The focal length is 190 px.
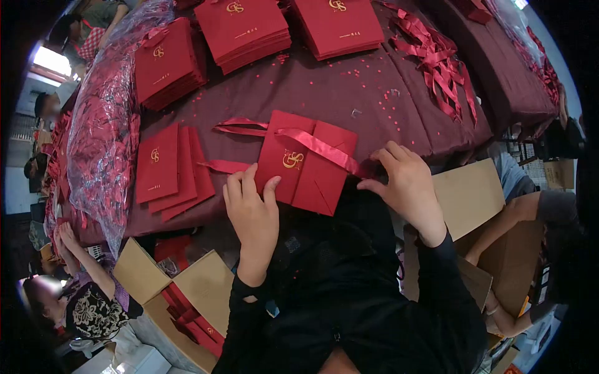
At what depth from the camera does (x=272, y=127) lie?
0.936 feet

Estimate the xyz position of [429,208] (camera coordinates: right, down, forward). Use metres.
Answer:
(0.177, 0.029, 0.215)

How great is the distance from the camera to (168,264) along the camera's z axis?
1.189m

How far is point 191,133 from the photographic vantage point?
1.002 feet

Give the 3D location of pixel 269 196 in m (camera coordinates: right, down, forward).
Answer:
(-0.045, 0.014, 0.284)

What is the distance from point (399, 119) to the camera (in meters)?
0.291

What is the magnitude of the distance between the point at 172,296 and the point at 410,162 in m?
0.900

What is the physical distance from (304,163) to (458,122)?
0.327m

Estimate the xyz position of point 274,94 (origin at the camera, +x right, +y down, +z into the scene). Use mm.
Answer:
(-43, -164, 306)

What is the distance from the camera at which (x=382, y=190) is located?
0.255 meters

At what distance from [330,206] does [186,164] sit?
261 millimetres

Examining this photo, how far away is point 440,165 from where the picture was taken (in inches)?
18.03

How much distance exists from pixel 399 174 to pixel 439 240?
0.429ft

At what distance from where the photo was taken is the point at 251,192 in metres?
0.253

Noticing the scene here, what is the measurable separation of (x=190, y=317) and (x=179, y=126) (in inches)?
27.73

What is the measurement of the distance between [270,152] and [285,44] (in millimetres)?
210

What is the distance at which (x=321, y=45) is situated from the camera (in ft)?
0.852

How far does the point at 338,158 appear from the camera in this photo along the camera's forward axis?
0.290 metres
